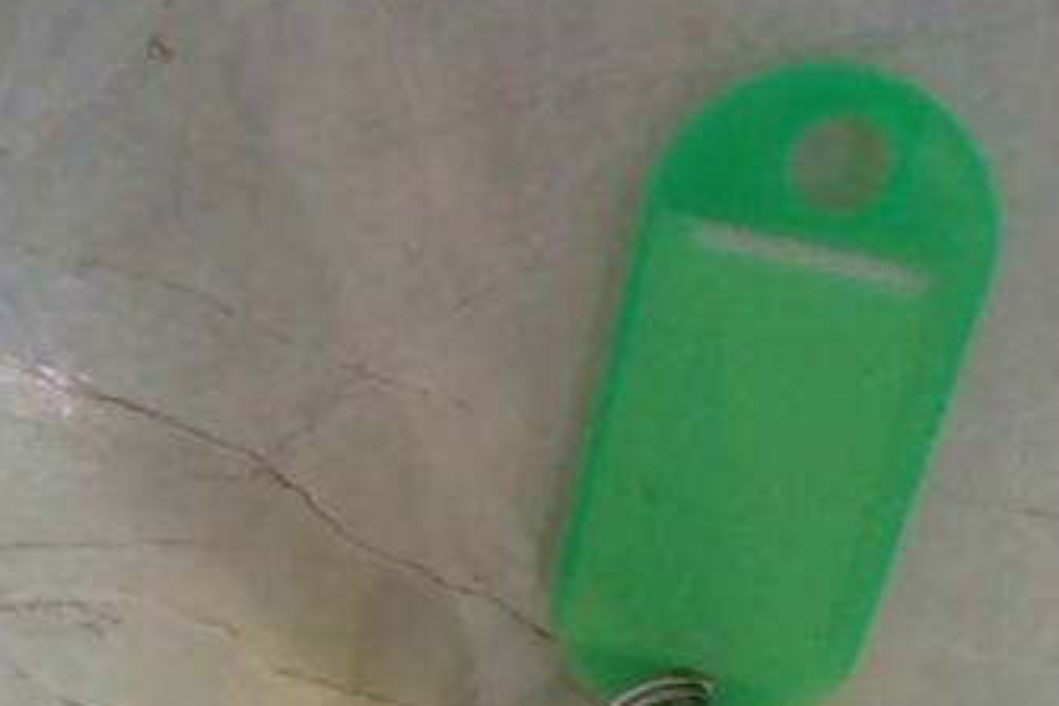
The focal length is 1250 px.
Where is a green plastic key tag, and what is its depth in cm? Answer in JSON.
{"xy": [815, 240], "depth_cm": 8.0}
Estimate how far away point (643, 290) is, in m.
0.080
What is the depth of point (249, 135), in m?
0.075
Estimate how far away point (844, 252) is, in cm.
8.1
